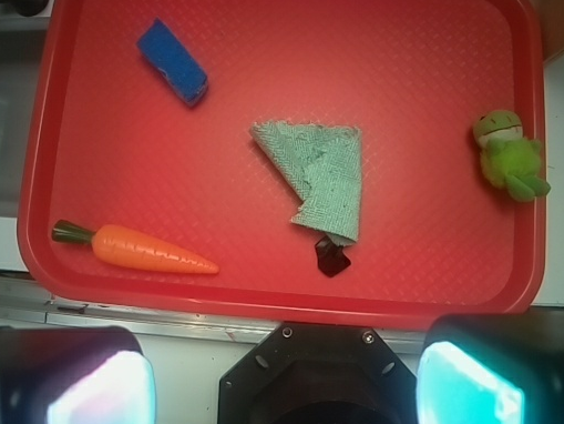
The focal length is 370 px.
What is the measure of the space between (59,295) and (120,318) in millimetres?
54

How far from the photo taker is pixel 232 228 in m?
0.306

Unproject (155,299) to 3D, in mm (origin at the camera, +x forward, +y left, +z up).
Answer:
(293, 103, -71)

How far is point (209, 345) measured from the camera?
0.307 metres

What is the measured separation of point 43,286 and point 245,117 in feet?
0.731

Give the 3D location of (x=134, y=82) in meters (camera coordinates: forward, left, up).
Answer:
(0.314, 0.129, 0.114)

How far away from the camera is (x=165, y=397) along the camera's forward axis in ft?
0.993

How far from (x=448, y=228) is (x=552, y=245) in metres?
0.097

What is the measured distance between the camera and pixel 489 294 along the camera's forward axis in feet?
0.986

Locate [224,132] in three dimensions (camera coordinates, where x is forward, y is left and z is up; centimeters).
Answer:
(31.2, 4.9, 6.8)

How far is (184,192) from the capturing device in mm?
308

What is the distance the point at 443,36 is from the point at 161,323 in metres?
0.352

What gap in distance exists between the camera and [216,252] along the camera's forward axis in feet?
0.999

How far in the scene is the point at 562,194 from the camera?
31.0 centimetres

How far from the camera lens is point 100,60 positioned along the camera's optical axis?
0.315 metres

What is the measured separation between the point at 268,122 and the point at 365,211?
0.358 feet

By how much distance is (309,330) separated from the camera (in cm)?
28.7

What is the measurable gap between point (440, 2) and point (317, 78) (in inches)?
5.28
